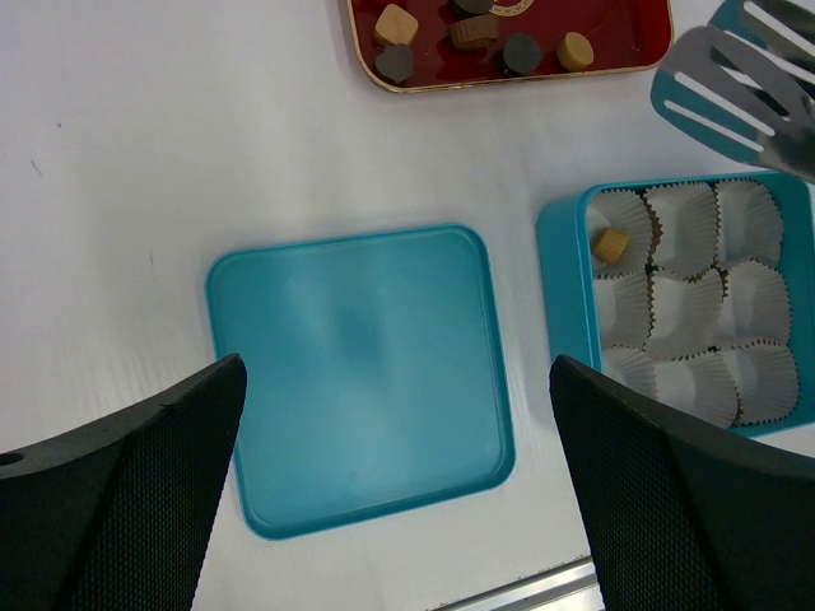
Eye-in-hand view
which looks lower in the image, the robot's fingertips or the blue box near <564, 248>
The robot's fingertips are lower in the image.
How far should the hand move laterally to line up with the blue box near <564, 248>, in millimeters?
Roughly 108 mm to the right for the blue box near <564, 248>.
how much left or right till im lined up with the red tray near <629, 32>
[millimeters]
About 175 mm to the right.
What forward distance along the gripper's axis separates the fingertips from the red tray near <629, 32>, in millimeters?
Approximately 320 mm.
